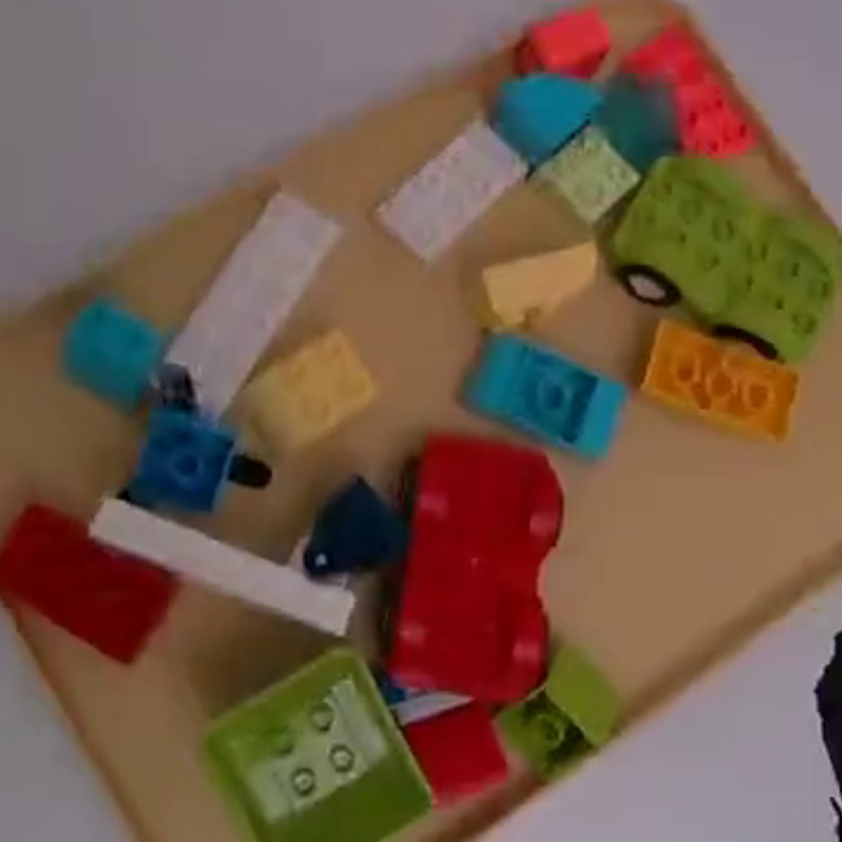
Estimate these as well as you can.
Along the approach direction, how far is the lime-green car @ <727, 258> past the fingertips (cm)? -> 29.3 centimeters from the fingertips.
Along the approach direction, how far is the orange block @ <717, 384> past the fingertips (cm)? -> 26.4 centimeters from the fingertips.
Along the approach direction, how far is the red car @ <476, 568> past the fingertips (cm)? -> 20.6 centimeters from the fingertips.
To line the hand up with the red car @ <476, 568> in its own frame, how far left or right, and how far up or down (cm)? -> Aligning the claw with the red car @ <476, 568> in gripper coordinates takes 3.7 centimeters to the right and 15.4 centimeters down.
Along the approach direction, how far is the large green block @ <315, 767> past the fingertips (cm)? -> 16.5 centimeters from the fingertips.
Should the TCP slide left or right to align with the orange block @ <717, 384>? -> Right, judging by the image.
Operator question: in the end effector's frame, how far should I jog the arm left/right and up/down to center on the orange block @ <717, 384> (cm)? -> The in-plane displacement from the gripper axis to the orange block @ <717, 384> amounts to 13.9 centimeters to the right and 10.6 centimeters down.
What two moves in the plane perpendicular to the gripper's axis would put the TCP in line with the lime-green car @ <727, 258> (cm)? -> Shift 14.6 centimeters to the right and 6.2 centimeters down.
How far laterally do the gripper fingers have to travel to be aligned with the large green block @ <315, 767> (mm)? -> About 23 millimeters to the left.
